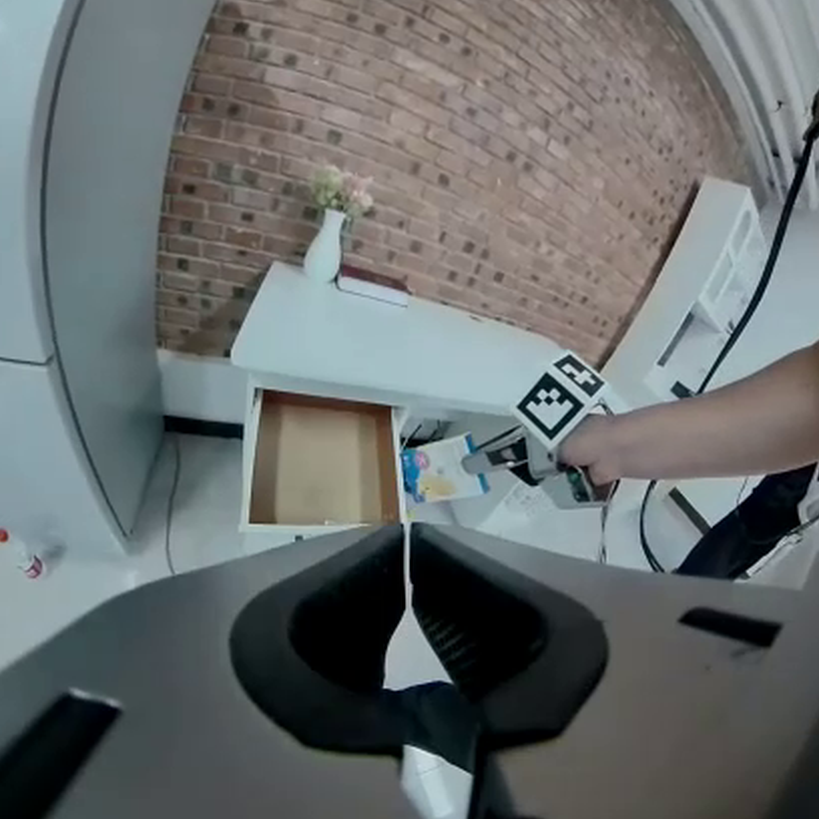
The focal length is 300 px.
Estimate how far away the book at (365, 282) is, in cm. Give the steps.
Physical span: about 22.6 cm
Edge pixels: (339, 276), (409, 294)
Apparent span = sqrt((409 - 339)^2 + (294 - 276)^2) = 72 px
Depth = focal length * physical span / apparent span = 300 * 22.6 / 72 = 94.2 cm
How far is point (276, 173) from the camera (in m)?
0.79
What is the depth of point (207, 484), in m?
1.01
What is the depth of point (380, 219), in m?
0.97
